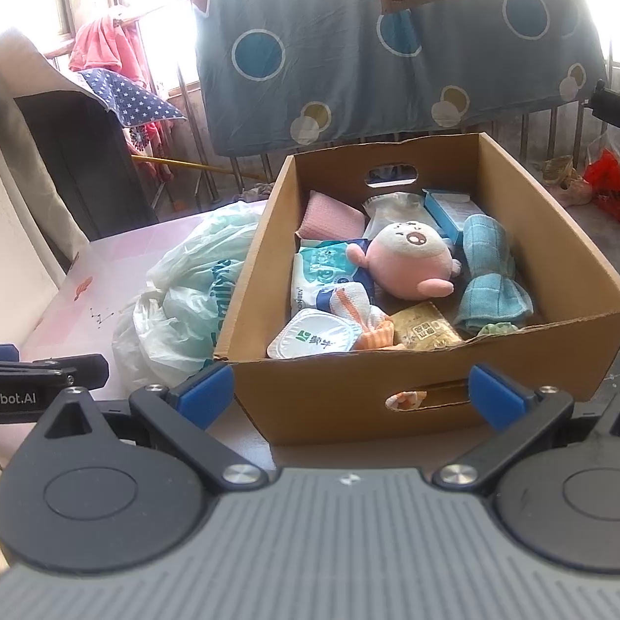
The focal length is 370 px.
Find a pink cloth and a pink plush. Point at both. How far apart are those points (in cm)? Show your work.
Pink cloth: pixel (110, 46), depth ≈ 109.4 cm
Pink plush: pixel (408, 260), depth ≈ 37.1 cm
Gap in the image plane ≈ 152.0 cm
Depth gap = 109.4 - 37.1 = 72.3 cm
Distance = √(gap in the image plane² + depth gap²) = √(152.0² + 72.3²) = 168.3 cm
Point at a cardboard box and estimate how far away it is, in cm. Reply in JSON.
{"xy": [324, 398], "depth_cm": 24.9}
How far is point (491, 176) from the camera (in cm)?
46.3
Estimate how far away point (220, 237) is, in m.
0.386
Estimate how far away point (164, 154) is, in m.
1.524
